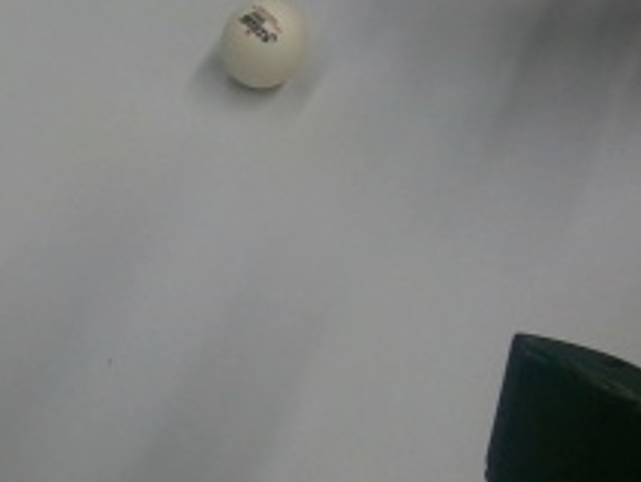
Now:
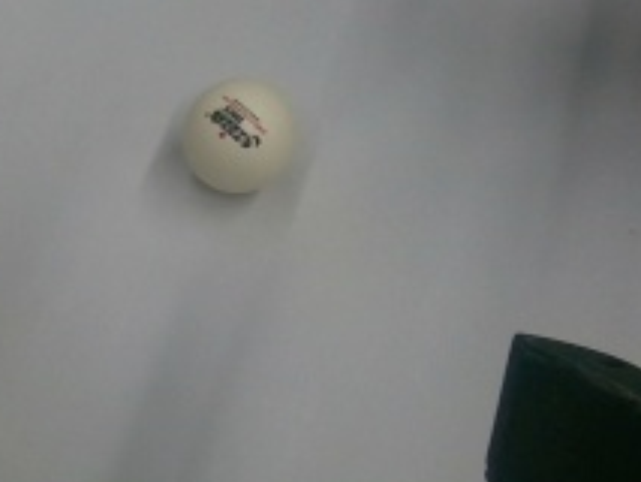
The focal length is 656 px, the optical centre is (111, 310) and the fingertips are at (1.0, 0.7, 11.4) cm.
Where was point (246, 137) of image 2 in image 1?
[266, 34]
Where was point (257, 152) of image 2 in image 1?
[274, 46]
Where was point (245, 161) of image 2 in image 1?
[264, 54]
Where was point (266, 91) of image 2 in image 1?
[285, 4]
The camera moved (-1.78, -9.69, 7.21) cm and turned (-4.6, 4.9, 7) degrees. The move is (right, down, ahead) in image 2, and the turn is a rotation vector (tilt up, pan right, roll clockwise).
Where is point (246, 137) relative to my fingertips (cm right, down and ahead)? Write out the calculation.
In image 1: (266, 34)
Lens distortion: small
Corrected for the turn = (266, 34) rotated by (4.6, -4.9, -7) degrees = (174, -40)
Parallax in y = -40 - 137 = -177 px
Pixels from centre = -40 - 310 = -350 px
Depth = (focal length * move down - pixels from centre * move ahead) / parallax = (656 * (-9.69) - (-350) * 7.21) / (-177) = (-6356.64 - (-2523.5)) / (-177) = -3833.14 / (-177) = 21.7 cm
Right of the camera = (x - centre x) * depth / focal length = (246 - 111) * 21.7 / 656 = 4.5 cm
Down from the camera = (y - centre y) * depth / focal length = (137 - 310) * 21.7 / 656 = -5.7 cm
From the fingertips = (right, down, depth) - fingertips = (4.5, -5.7, 21.7) - (1.0, 0.7, 11.4) = (3.5, -6.4, 10.3) cm
If I closed now, would that point be between the fingertips? no
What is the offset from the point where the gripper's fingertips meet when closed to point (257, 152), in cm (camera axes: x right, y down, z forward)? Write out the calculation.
In image 1: (274, 46)
Lens distortion: small
Corrected for the turn = (274, 46) rotated by (4.6, -4.9, -7) degrees = (183, -28)
Parallax in y = -28 - 152 = -180 px
Pixels from centre = -28 - 310 = -338 px
Depth = (focal length * move down - pixels from centre * move ahead) / parallax = (656 * (-9.69) - (-338) * 7.21) / (-180) = (-6356.64 - (-2436.98)) / (-180) = -3919.66 / (-180) = 21.8 cm
Right of the camera = (x - centre x) * depth / focal length = (257 - 111) * 21.8 / 656 = 4.9 cm
Down from the camera = (y - centre y) * depth / focal length = (152 - 310) * 21.8 / 656 = -5.3 cm
From the fingertips = (right, down, depth) - fingertips = (4.9, -5.3, 21.8) - (1.0, 0.7, 11.4) = (3.9, -6.0, 10.4) cm
If I closed now, would that point be between the fingertips? no
